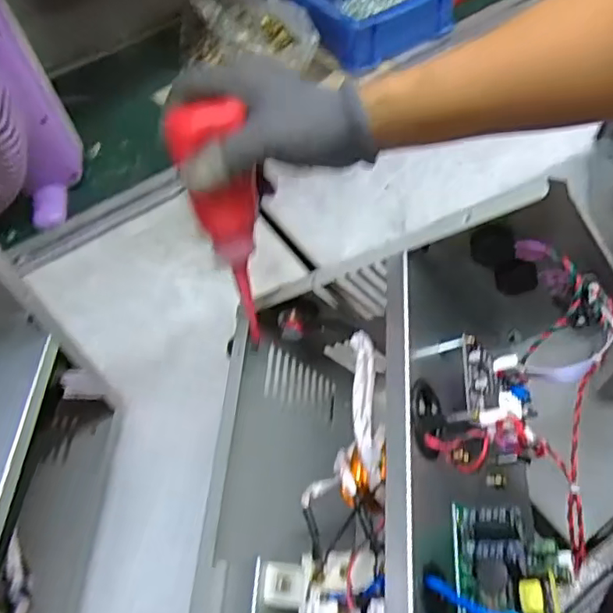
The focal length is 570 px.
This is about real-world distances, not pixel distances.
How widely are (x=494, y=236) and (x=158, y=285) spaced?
41.5 centimetres

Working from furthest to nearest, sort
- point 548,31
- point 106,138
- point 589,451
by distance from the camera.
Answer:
point 106,138, point 589,451, point 548,31

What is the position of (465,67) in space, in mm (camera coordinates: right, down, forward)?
(94, -142, 339)

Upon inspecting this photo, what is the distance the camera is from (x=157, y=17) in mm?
968

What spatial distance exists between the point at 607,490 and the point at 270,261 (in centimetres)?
41.3

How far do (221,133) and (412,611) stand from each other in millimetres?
275

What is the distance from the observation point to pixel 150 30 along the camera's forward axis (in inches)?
38.59

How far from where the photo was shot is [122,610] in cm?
48.5

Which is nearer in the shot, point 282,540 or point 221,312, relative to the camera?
point 282,540

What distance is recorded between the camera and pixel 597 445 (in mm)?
538

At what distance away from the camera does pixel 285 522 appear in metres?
0.475

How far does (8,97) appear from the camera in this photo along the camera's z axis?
608 mm

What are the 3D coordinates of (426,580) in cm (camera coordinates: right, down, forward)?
(5.9, 13.4, 27.9)

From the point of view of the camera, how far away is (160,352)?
2.044 ft

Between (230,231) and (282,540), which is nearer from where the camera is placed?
(230,231)

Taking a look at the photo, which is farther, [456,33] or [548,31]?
[456,33]

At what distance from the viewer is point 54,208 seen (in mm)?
729

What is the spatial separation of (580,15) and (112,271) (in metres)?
0.544

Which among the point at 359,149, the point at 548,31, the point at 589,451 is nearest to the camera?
the point at 548,31

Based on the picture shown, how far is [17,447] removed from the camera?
43.7 cm

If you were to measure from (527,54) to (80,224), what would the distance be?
0.579m

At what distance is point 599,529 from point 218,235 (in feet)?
1.365

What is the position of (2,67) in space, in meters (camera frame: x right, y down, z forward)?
(-0.313, -0.246, 0.588)
